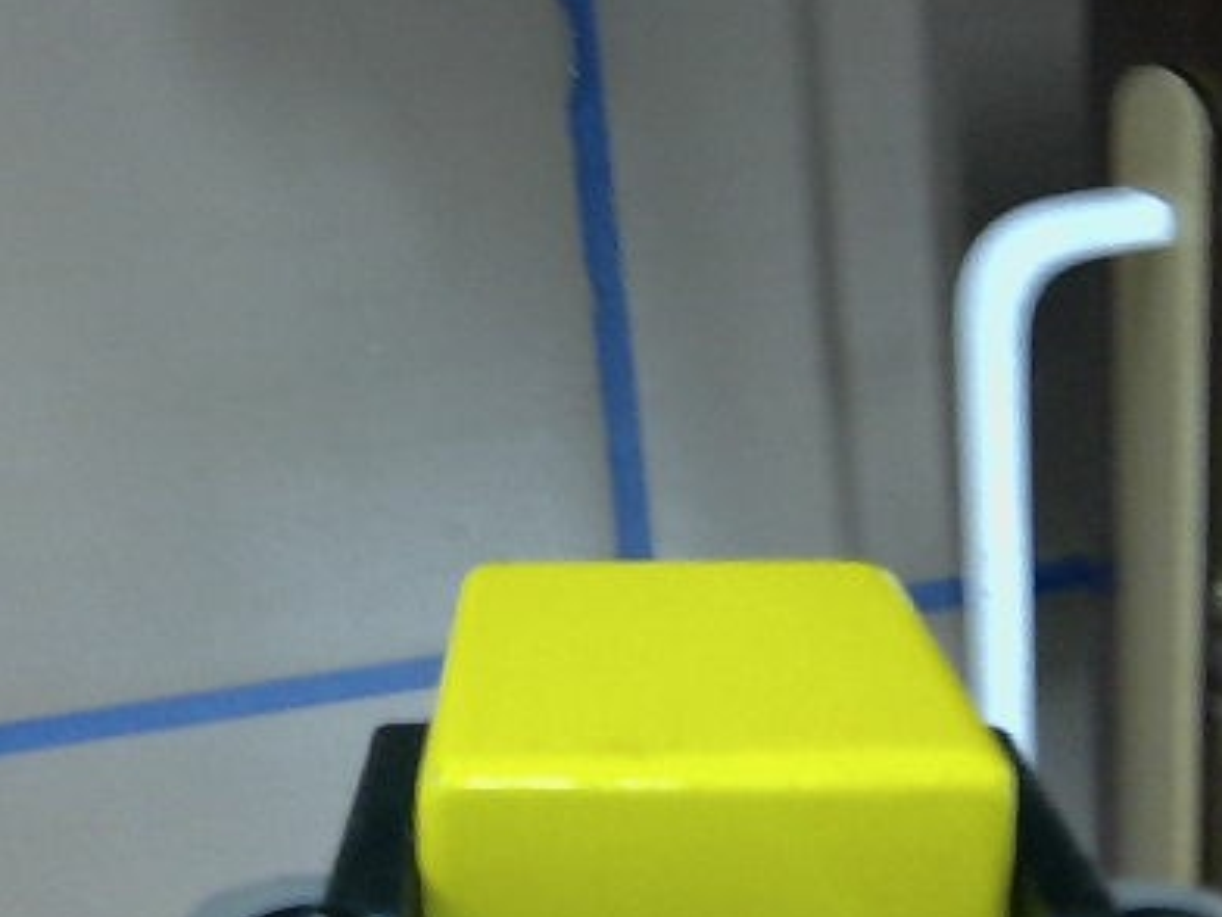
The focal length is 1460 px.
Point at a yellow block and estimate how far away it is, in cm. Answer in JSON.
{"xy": [715, 806], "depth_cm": 11.8}
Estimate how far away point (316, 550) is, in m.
0.40
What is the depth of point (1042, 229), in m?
0.30
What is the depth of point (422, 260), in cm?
37.6
